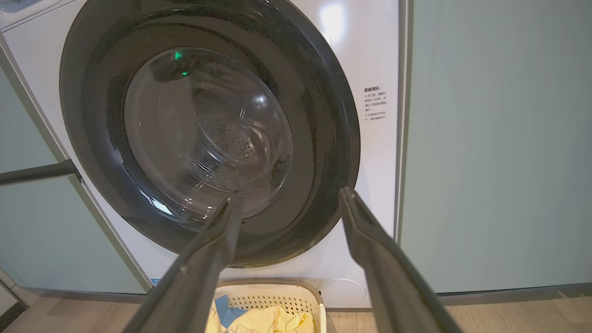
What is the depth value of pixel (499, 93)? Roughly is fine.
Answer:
~31 cm
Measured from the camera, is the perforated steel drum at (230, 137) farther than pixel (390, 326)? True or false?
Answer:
true
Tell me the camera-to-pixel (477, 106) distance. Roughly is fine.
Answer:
~32 cm
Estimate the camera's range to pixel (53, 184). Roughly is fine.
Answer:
~47 cm
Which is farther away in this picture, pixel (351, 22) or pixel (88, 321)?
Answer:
pixel (88, 321)
